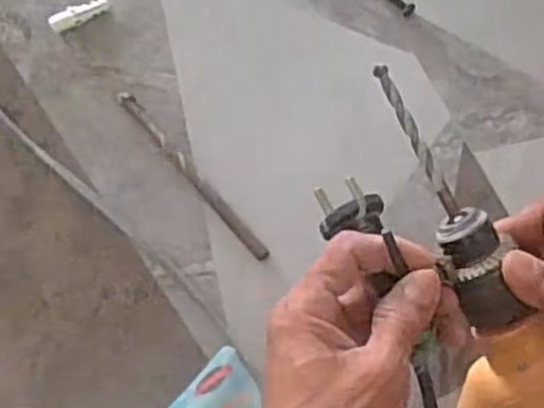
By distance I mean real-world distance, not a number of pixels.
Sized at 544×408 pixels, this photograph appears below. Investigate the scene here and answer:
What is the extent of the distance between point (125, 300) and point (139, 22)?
0.610ft

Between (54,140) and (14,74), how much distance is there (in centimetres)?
5.4

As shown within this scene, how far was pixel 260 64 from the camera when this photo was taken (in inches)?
20.43

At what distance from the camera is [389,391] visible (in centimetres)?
32.2

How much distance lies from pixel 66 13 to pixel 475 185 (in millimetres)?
296

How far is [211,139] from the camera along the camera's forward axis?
521 millimetres

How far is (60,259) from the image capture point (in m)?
0.542

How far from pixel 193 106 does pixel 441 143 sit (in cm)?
16.7

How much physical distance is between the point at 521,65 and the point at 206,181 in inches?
8.66

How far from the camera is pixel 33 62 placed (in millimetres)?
556

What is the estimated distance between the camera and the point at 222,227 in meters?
0.512

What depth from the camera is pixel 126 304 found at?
20.79 inches

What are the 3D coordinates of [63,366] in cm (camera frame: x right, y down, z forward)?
(-13.2, 10.7, 53.7)

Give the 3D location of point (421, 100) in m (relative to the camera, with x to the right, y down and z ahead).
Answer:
(0.098, -0.067, 0.485)

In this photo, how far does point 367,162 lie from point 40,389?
26.2cm

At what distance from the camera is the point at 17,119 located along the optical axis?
21.70 inches

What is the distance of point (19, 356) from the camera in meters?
0.545

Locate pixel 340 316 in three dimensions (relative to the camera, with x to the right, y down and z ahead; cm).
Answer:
(3.4, 5.4, 36.7)
